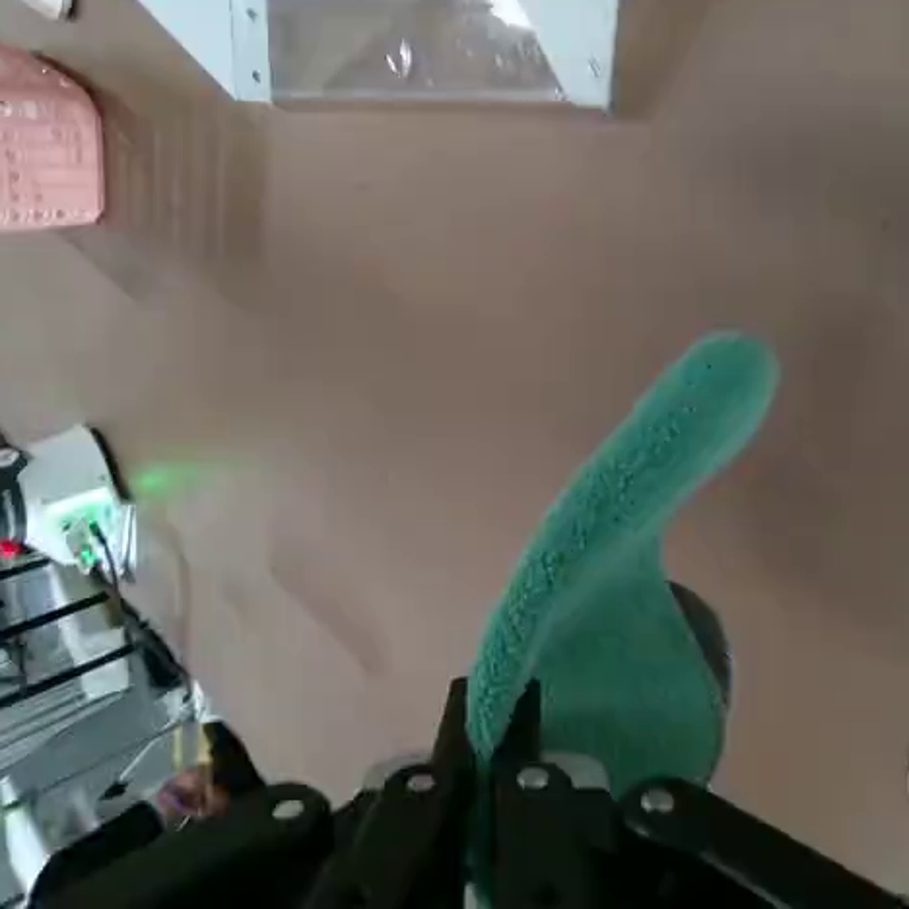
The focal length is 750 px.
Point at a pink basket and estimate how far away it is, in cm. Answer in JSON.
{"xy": [10, 140], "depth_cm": 76.2}
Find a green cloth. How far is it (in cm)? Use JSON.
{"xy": [589, 622], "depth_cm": 15.0}
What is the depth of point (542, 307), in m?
0.49
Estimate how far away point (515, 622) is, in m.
0.14
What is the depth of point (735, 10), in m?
0.37
